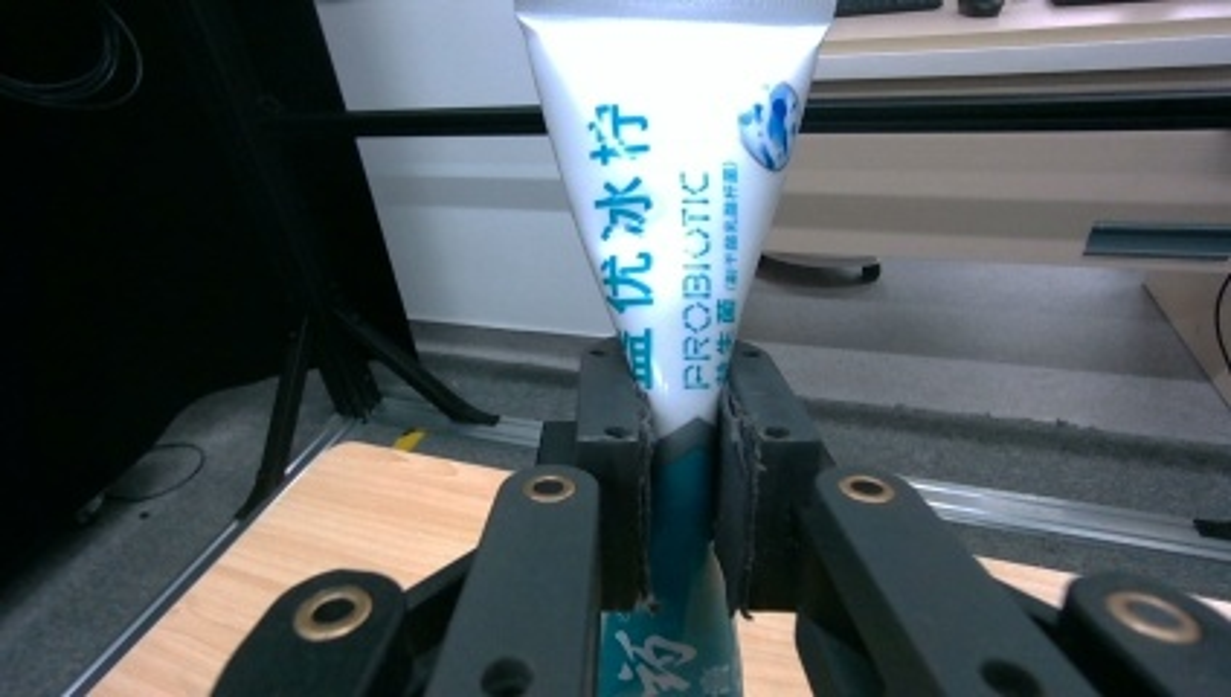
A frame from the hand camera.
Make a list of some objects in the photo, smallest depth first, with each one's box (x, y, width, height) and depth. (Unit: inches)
- black metal stand: [215, 340, 1016, 357]; 2.7 in
- white desk: [816, 0, 415, 81]; 35.2 in
- black cable: [0, 0, 145, 110]; 39.8 in
- black metal stand: [174, 0, 325, 517]; 43.2 in
- black curtain: [0, 0, 409, 569]; 47.9 in

